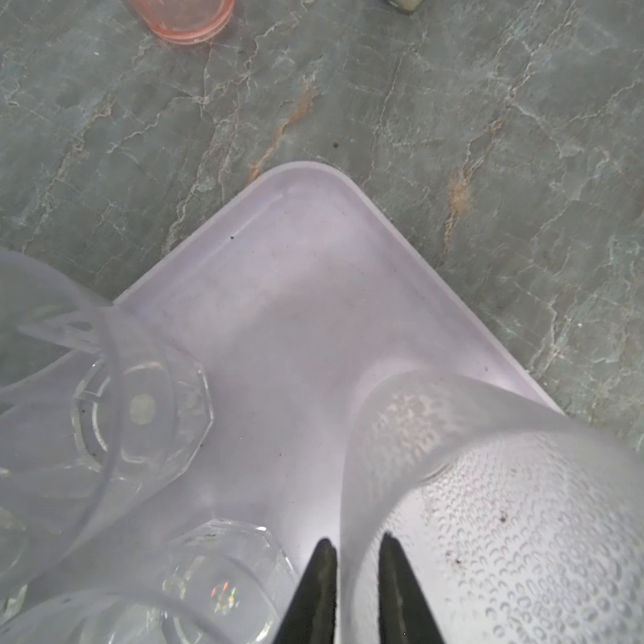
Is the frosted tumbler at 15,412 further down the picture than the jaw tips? no
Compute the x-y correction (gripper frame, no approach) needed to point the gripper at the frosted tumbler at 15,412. left 164mm and down 22mm
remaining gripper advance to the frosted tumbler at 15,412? approximately 87mm
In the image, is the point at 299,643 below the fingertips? yes
